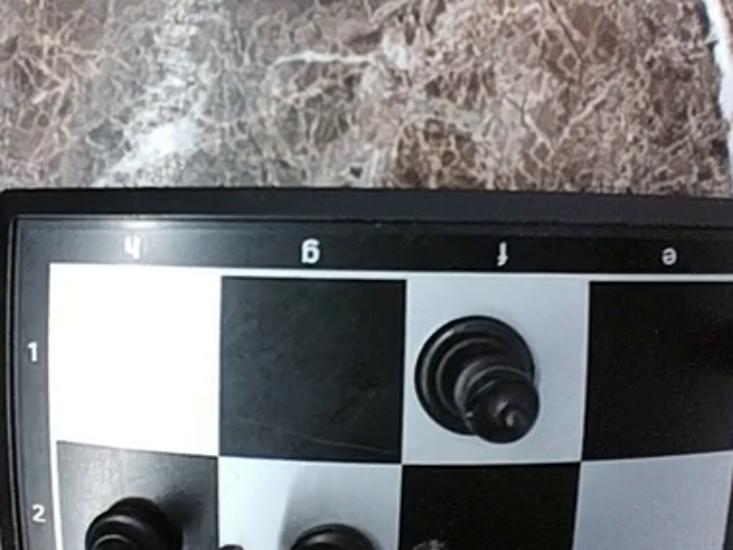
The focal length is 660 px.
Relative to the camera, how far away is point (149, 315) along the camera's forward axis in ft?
0.364

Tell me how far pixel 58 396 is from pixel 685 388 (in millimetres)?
114

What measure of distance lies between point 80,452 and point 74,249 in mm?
37

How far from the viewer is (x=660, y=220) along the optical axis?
0.110 m

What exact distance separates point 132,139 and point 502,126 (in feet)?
0.247

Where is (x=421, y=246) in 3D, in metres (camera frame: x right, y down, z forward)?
(0.009, -0.005, 0.110)

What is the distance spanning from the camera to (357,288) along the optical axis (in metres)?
0.110

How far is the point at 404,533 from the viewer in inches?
4.31

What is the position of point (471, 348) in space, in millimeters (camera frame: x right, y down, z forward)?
(16, 11, 100)

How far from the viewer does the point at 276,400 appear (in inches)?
4.34

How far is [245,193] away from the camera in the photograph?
112 millimetres

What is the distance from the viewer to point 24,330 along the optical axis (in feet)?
0.365

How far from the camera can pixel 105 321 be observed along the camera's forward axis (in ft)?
0.364

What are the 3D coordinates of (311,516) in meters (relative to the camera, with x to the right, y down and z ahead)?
(-0.009, 0.042, 0.110)

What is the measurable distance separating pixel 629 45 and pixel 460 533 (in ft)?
0.338

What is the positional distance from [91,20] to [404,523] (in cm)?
12.1

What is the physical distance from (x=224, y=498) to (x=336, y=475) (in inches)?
0.80

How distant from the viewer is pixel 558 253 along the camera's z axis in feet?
0.361
